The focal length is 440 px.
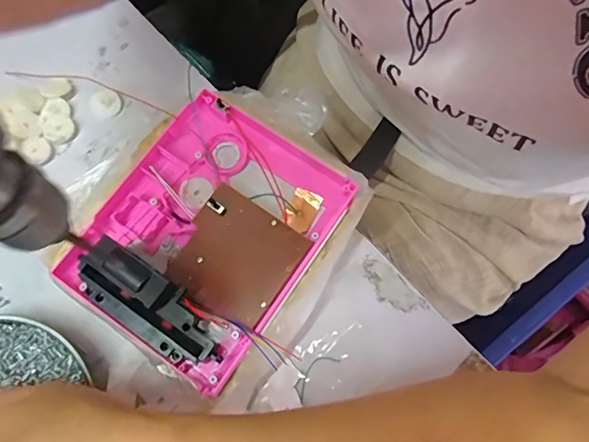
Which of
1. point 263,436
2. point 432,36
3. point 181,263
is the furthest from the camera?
point 181,263

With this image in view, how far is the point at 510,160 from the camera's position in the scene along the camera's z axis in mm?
268

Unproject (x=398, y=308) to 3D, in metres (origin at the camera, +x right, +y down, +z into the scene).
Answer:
(0.076, 0.064, 0.323)

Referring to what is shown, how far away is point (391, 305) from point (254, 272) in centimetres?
10.6

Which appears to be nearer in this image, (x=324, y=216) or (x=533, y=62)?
(x=533, y=62)

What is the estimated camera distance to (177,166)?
31.0 centimetres

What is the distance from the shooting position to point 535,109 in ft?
0.73

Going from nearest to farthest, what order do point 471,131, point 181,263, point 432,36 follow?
point 432,36, point 471,131, point 181,263

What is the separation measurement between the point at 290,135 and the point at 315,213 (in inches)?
2.51

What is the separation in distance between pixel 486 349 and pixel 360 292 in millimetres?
327

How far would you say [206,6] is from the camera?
2.901 feet

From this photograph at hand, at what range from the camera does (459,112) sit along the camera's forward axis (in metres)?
0.25

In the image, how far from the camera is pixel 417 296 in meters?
0.32

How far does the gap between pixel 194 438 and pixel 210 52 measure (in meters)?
0.87

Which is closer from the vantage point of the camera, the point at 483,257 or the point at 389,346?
the point at 389,346

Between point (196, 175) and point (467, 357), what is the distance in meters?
0.23

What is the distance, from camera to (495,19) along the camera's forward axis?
20.1 cm

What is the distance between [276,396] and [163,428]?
0.380 ft

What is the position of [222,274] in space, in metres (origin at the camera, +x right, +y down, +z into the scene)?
(-0.047, 0.034, 0.288)

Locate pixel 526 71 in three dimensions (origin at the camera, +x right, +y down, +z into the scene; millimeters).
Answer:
(110, -71, 210)

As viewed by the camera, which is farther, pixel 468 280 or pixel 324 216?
pixel 468 280

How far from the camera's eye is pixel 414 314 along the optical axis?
0.32m

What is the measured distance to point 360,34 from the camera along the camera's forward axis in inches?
10.26
